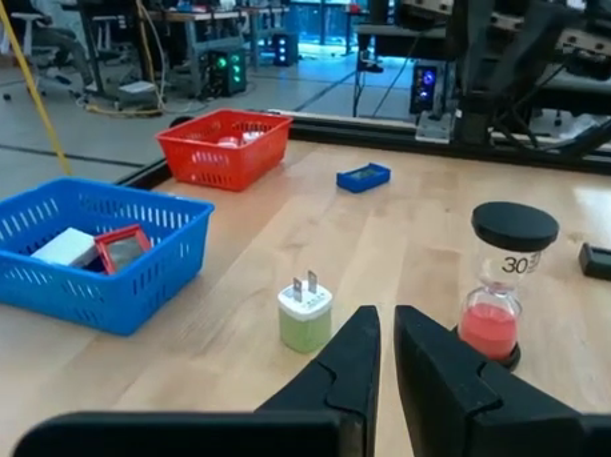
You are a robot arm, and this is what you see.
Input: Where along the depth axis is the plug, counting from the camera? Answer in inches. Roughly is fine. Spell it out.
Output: Ten inches
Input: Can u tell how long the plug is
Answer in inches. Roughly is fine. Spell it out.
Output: Two inches
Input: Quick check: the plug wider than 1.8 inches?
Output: No
